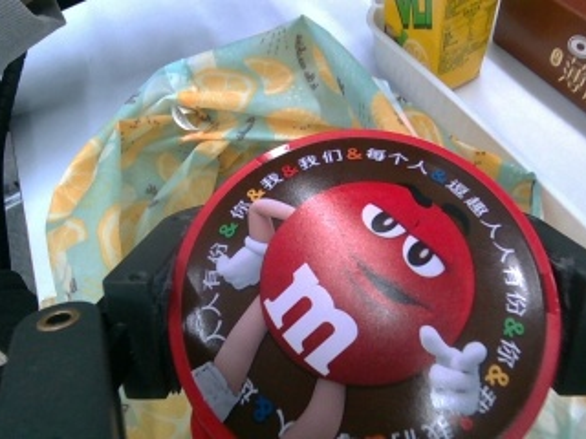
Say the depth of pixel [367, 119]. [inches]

~6.5in

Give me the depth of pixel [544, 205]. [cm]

~18.8cm

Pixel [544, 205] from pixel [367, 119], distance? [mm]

~103mm

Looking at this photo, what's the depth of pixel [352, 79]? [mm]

~168mm

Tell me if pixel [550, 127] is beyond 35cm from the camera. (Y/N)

N

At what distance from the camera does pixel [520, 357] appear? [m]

~0.064m

